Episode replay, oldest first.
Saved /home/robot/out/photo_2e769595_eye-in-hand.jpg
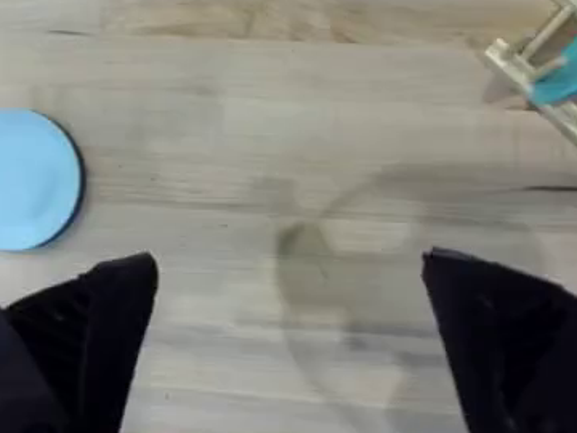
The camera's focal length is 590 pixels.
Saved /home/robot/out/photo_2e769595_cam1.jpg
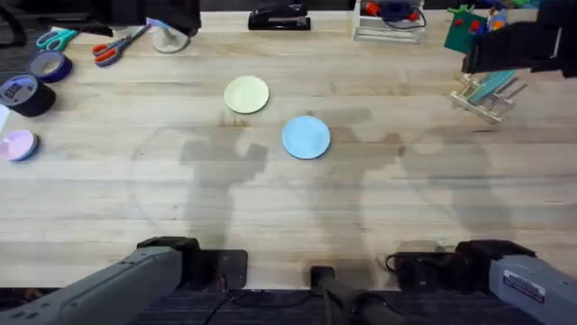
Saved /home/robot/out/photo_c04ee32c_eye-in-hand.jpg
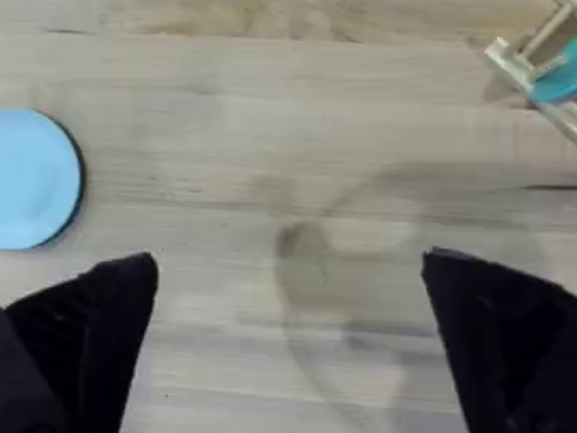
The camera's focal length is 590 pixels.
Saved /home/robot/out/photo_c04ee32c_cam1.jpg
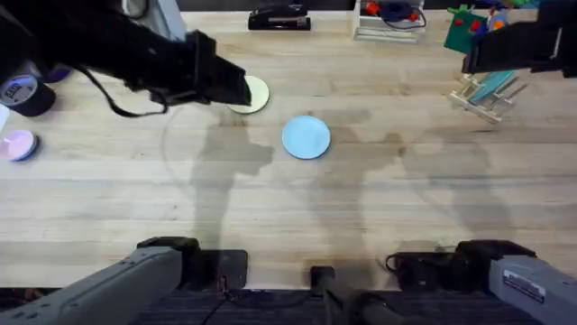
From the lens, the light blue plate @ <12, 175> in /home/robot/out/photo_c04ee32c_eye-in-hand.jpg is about 47.4 cm away.
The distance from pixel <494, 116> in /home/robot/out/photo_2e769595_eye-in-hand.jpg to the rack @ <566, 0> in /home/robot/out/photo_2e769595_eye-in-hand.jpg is 9.7 cm.
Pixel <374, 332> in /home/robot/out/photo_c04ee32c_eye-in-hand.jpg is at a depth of 45.6 cm.
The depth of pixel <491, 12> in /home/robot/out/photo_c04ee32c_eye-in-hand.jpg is 44.7 cm.
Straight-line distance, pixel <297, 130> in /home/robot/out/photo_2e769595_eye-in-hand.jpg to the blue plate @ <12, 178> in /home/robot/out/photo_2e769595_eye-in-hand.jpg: 23.4 cm.
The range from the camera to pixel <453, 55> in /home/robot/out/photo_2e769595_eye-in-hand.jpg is 45.0 cm.
